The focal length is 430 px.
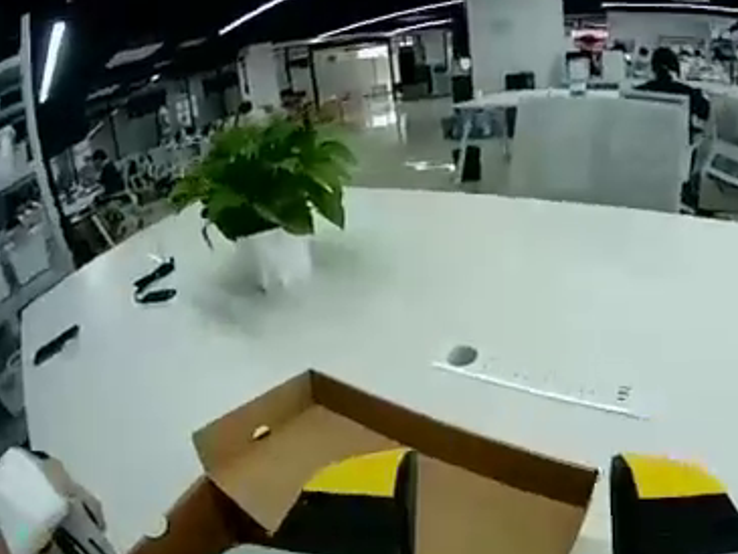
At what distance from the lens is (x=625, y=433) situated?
35.9cm

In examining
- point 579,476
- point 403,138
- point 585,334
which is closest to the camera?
point 579,476

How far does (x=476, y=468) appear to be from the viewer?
0.323 metres

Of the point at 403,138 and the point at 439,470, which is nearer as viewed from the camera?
the point at 439,470

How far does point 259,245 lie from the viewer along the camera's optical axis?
2.586 feet

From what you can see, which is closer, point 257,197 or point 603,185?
point 257,197

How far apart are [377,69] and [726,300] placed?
589.8 centimetres

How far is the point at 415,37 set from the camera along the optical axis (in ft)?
17.030

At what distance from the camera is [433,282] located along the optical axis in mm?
737

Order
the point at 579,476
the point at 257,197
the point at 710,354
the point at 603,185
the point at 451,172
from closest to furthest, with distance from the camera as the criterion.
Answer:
the point at 579,476, the point at 710,354, the point at 257,197, the point at 603,185, the point at 451,172

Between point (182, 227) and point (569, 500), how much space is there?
1.532 metres

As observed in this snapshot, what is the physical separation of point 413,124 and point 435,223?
16.508 feet

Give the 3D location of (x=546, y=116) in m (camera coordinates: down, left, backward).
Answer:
(-0.417, -0.436, -0.963)

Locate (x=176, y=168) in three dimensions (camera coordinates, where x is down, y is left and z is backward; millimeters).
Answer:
(-1487, 2921, -5672)

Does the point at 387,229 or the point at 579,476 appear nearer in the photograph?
the point at 579,476

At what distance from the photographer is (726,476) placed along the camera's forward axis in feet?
0.861

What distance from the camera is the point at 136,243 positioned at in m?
1.501

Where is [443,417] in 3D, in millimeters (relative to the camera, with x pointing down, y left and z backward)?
(160, -79, -461)

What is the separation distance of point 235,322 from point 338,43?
5813 millimetres

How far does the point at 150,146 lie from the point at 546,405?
6402 mm

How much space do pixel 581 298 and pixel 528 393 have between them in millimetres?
219

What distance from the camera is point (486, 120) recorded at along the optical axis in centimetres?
402.1

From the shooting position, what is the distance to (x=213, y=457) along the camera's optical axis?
0.352 metres
